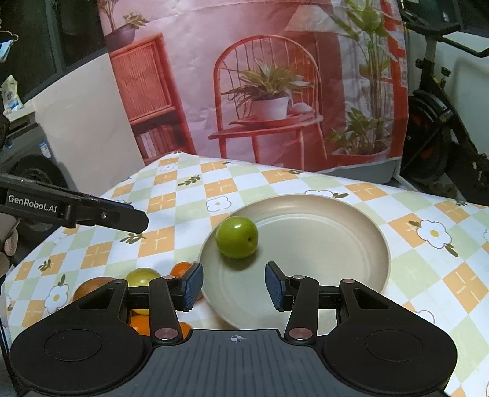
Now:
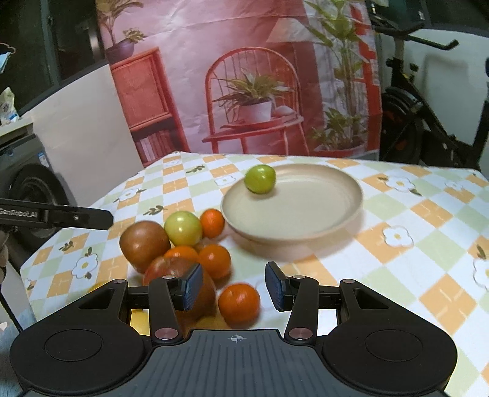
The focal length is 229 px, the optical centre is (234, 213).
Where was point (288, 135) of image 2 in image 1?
[305, 136]
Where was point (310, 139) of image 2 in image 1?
[329, 140]
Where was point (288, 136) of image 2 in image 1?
[305, 137]
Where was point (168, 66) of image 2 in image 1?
[172, 54]
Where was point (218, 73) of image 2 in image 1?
[228, 63]
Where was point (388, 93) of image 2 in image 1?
[415, 97]
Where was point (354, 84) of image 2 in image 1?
[381, 83]
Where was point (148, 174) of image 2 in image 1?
[139, 180]
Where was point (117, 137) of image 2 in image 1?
[120, 127]
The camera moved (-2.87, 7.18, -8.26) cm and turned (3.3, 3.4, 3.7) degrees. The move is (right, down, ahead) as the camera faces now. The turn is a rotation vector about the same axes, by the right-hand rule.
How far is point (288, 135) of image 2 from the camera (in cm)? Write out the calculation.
Match in image 1: (305, 136)
Lens distortion: too large to triangulate
Depth by eye: about 96.6 cm
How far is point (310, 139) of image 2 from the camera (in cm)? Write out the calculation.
Match in image 1: (329, 140)
Lens distortion: too large to triangulate
Depth by eye: about 99.6 cm
